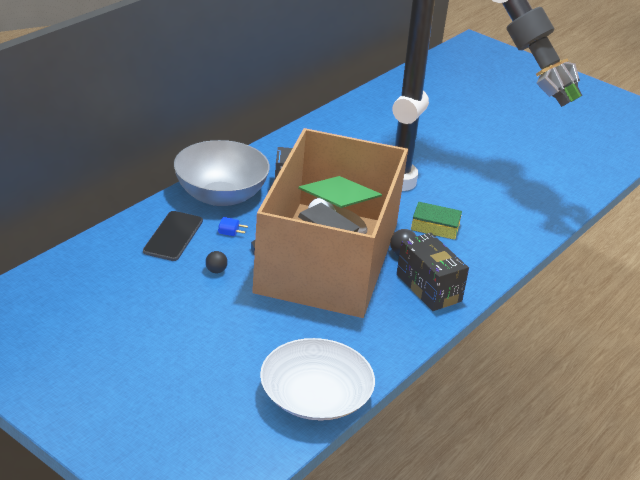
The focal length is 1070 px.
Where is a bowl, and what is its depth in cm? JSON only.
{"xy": [317, 378], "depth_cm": 170.0}
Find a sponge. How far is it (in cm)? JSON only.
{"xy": [436, 220], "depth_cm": 203.6}
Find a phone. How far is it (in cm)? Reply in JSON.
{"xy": [173, 236], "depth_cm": 196.9}
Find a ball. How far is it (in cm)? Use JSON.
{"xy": [216, 262], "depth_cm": 187.8}
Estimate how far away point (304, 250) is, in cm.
178.6
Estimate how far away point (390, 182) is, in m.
2.019
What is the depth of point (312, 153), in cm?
202.6
